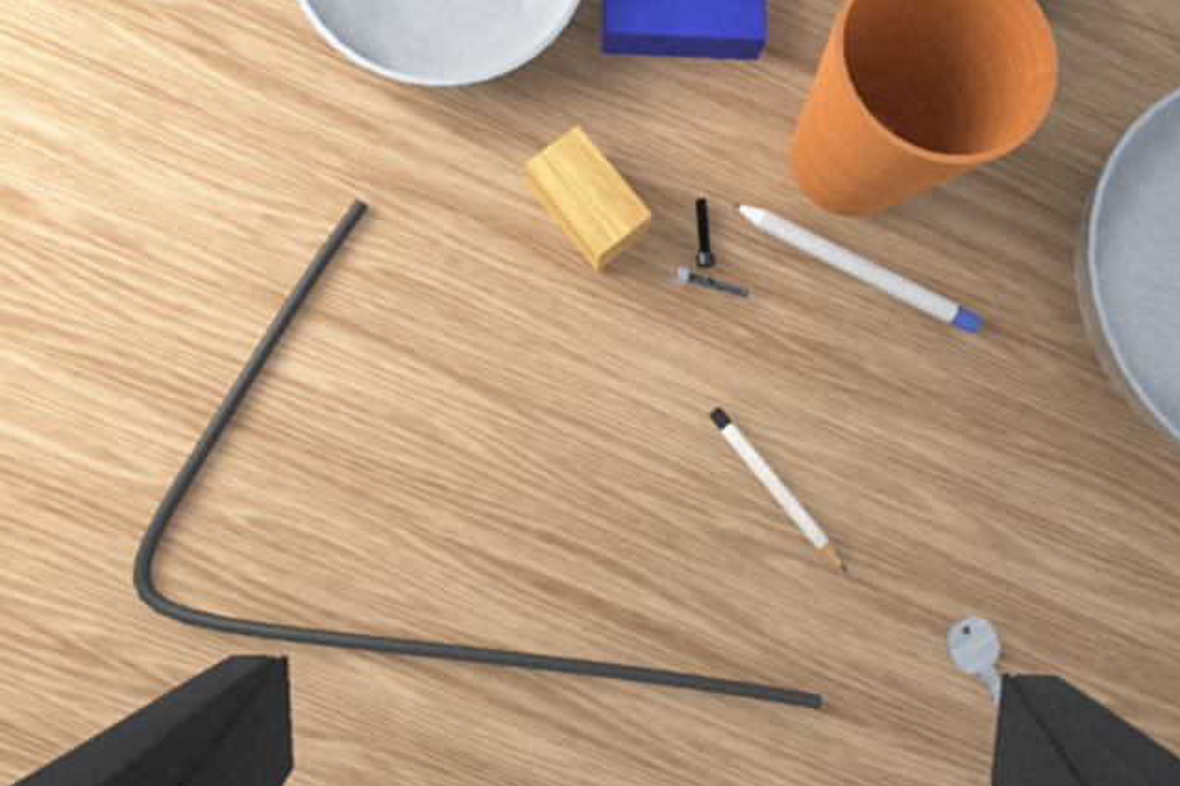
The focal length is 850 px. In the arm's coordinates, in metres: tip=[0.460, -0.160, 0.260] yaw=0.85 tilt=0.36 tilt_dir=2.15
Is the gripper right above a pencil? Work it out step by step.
Pencil: at (774, 483)
Going straight down, the gripper lands at: (586, 534)
Error right in the image ≈ 0.085 m
Error up in the image ≈ 0.025 m
Image right, in the arm's axes = (cos(yaw), sin(yaw)) = (cos(0.85), sin(0.85)) = (0.660, 0.751)
Image up, in the arm's axes = (-sin(yaw), cos(yaw)) = (-0.751, 0.660)
Move = error right × image right + error up × image up = 0.085 × (0.660, 0.751) + 0.025 × (-0.751, 0.660) = (0.037, 0.080) m
Target = tip + move = (0.460, -0.160) + (0.037, 0.080) = (0.497, -0.080) m
Length of the move = √(0.037² + 0.080²) = 0.088 m
Lined up (within 0.02 m)? 0.088 ≥ 0.02, so no
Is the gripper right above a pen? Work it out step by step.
Pen: at (860, 267)
Going straight down, the gripper lands at: (586, 534)
Error right in the image ≈ 0.127 m
Error up in the image ≈ 0.129 m
Image right, in the arm's axes = (cos(yaw), sin(yaw)) = (cos(0.85), sin(0.85)) = (0.660, 0.751)
Image up, in the arm's axes = (-sin(yaw), cos(yaw)) = (-0.751, 0.660)
Move = error right × image right + error up × image up = 0.127 × (0.660, 0.751) + 0.129 × (-0.751, 0.660) = (-0.013, 0.181) m
Target = tip + move = (0.460, -0.160) + (-0.013, 0.181) = (0.447, 0.021) m
Length of the move = √((-0.013)² + 0.181²) = 0.181 m
Lined up (within 0.02 m)? 0.181 ≥ 0.02, so no
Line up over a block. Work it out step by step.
Block: at (587, 196)
Going straight down, the gripper lands at: (586, 534)
Error right in the image ≈ -0.007 m
Error up in the image ≈ 0.149 m
Image right, in the arm's axes = (cos(yaw), sin(yaw)) = (cos(0.85), sin(0.85)) = (0.660, 0.751)
Image up, in the arm's axes = (-sin(yaw), cos(yaw)) = (-0.751, 0.660)
Move = error right × image right + error up × image up = -0.007 × (0.660, 0.751) + 0.149 × (-0.751, 0.660) = (-0.117, 0.093) m
Target = tip + move = (0.460, -0.160) + (-0.117, 0.093) = (0.343, -0.067) m
Length of the move = √((-0.117)² + 0.093²) = 0.149 m
Lined up already (within 0.02 m)? 0.149 ≥ 0.02, so no
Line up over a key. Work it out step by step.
Key: at (975, 650)
Going straight down, the gripper lands at: (586, 534)
Error right in the image ≈ 0.181 m
Error up in the image ≈ -0.049 m
Image right, in the arm's axes = (cos(yaw), sin(yaw)) = (cos(0.85), sin(0.85)) = (0.660, 0.751)
Image up, in the arm's axes = (-sin(yaw), cos(yaw)) = (-0.751, 0.660)
Move = error right × image right + error up × image up = 0.181 × (0.660, 0.751) + (-0.049) × (-0.751, 0.660) = (0.156, 0.104) m
Target = tip + move = (0.460, -0.160) + (0.156, 0.104) = (0.616, -0.056) m
Length of the move = √(0.156² + 0.104²) = 0.187 m
Lined up already (within 0.02 m)? 0.187 ≥ 0.02, so no
